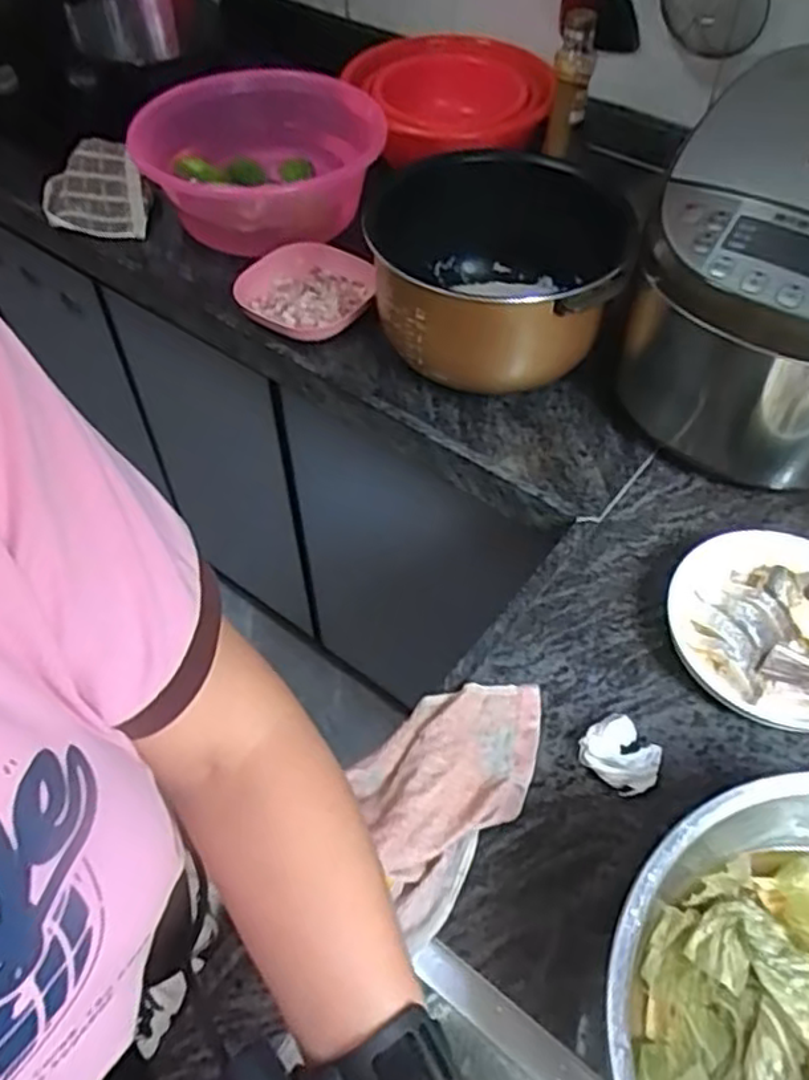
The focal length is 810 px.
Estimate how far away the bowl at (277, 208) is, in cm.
97.2
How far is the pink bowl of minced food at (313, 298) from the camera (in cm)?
89.1
